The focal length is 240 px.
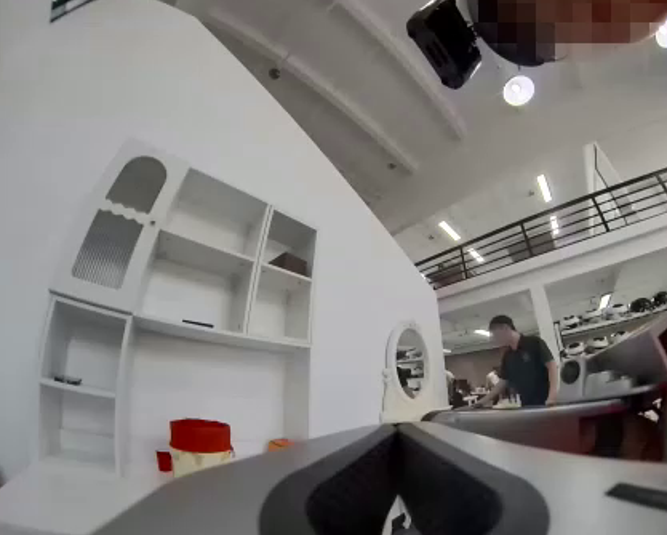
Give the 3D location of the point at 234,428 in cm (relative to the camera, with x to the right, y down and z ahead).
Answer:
(-46.5, 68.1, 90.4)

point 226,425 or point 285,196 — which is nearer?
point 226,425

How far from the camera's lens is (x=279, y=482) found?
0.051 meters

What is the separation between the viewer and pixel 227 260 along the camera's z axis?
1.036 metres

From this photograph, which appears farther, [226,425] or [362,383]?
[362,383]

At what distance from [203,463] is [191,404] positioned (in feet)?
1.274

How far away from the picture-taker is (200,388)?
90.3 centimetres

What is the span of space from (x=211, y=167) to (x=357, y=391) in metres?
1.567

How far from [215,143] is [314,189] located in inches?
29.17

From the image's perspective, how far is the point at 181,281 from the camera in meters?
1.022

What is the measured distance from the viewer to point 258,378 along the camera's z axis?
1.068 meters

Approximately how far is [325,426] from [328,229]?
1.288 meters

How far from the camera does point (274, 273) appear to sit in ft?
3.713

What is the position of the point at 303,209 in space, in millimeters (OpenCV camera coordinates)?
(-209, -398, 1670)

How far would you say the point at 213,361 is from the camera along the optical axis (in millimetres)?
982

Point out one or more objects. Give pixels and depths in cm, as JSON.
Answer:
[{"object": "container", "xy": [199, 446], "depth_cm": 54.6}]

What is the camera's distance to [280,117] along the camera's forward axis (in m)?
1.905

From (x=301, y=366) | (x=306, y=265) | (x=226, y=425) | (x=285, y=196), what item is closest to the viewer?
(x=226, y=425)
